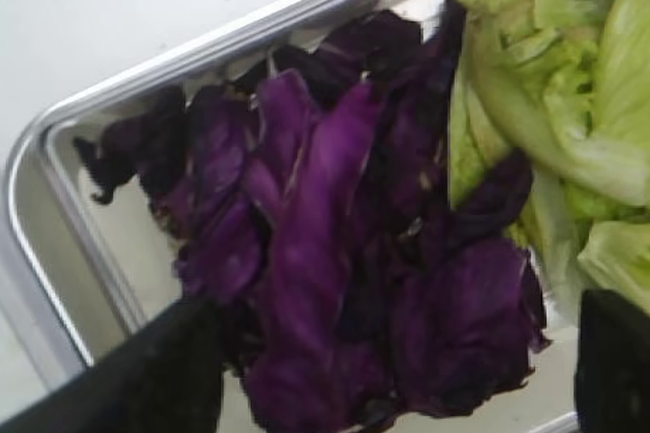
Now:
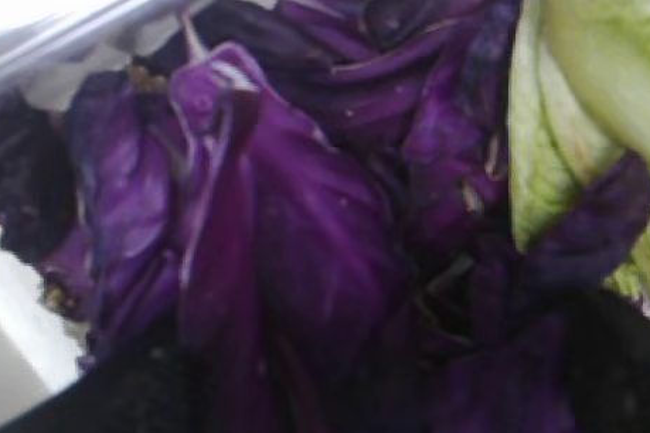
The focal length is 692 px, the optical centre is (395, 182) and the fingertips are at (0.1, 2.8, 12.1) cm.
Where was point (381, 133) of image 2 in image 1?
[372, 131]
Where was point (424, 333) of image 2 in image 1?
[390, 259]
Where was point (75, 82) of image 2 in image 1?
[195, 90]
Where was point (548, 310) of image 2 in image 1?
[468, 245]
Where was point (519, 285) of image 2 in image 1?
[451, 233]
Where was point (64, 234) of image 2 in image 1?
[176, 183]
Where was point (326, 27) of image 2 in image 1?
[344, 66]
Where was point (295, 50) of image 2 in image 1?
[325, 78]
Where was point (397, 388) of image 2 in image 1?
[370, 290]
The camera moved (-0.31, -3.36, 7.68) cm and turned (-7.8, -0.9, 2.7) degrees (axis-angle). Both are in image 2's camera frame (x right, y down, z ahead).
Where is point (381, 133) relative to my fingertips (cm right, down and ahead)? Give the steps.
Same point in image 1: (372, 131)
Lens distortion: small
With the camera's turn undone = (372, 131) rotated by (7.8, 0.9, -2.7) degrees = (378, 36)
Shift in y = 36 - 133 = -97 px
Pixels from centre = 36 - 182 = -146 px
Depth = (focal length * move down - pixels from centre * move ahead) / shift = (692 * (-3.36) - (-146) * 7.68) / (-97) = (-2325.12 - (-1121.28)) / (-97) = -1203.84 / (-97) = 12.4 cm
Right of the camera = (x - centre x) * depth / focal length = (381 - 395) * 12.4 / 692 = -0.3 cm
Down from the camera = (y - centre y) * depth / focal length = (133 - 182) * 12.4 / 692 = -0.9 cm
From the fingertips = (right, down, depth) - fingertips = (-0.3, -0.9, 12.4) - (0.1, 2.8, 12.1) = (-0.4, -3.7, 0.3) cm
Would closing now pinch that exact spot? no
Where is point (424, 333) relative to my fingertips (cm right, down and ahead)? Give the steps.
Same point in image 1: (390, 259)
Lens distortion: small
With the camera's turn undone = (390, 259) rotated by (7.8, 0.9, -2.7) degrees = (402, 164)
Shift in y = 164 - 333 = -169 px
Pixels from centre = 164 - 182 = -18 px
Depth = (focal length * move down - pixels from centre * move ahead) / shift = (692 * (-3.36) - (-18) * 7.68) / (-169) = (-2325.12 - (-138.24)) / (-169) = -2186.88 / (-169) = 12.9 cm
Right of the camera = (x - centre x) * depth / focal length = (424 - 395) * 12.9 / 692 = 0.5 cm
Down from the camera = (y - centre y) * depth / focal length = (333 - 182) * 12.9 / 692 = 2.8 cm
From the fingertips = (right, down, depth) - fingertips = (0.5, 2.8, 12.9) - (0.1, 2.8, 12.1) = (0.4, 0.0, 0.8) cm
Would closing now pinch that exact spot? maybe
